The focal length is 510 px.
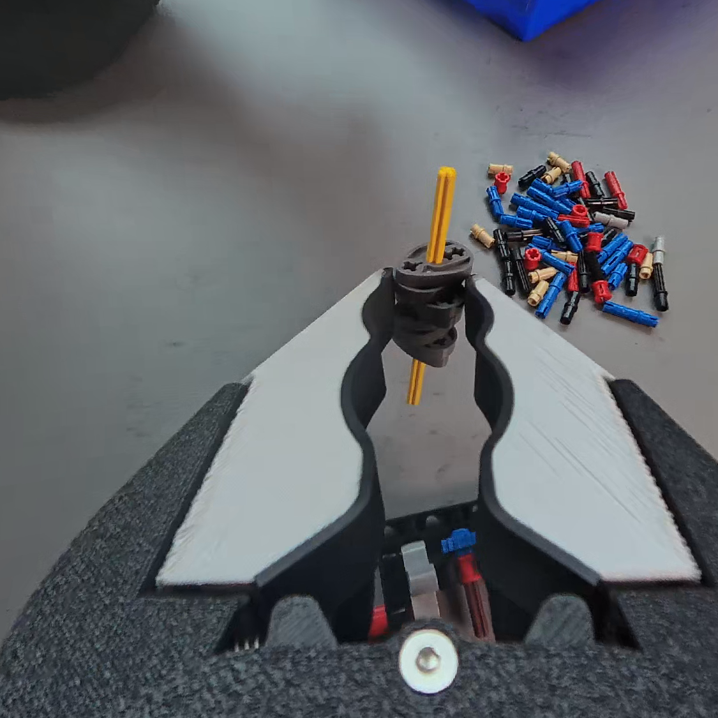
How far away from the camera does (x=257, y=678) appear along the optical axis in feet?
0.18

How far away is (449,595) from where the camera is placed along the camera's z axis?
0.17 metres

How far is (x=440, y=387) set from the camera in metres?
0.20

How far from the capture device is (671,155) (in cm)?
24.8

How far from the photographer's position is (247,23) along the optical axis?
300mm

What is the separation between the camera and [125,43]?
290mm

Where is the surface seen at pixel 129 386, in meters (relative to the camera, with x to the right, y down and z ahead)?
(-0.082, 0.009, 0.210)

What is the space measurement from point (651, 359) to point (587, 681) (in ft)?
0.61

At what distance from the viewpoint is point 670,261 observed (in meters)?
0.22

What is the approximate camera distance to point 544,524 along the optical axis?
0.07 metres

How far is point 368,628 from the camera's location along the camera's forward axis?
16.7cm

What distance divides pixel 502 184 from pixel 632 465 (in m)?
0.19

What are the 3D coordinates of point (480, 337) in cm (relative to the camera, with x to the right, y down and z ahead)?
(3.1, -0.6, 12.1)

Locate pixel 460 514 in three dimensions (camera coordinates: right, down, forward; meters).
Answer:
(0.037, 0.052, 0.174)
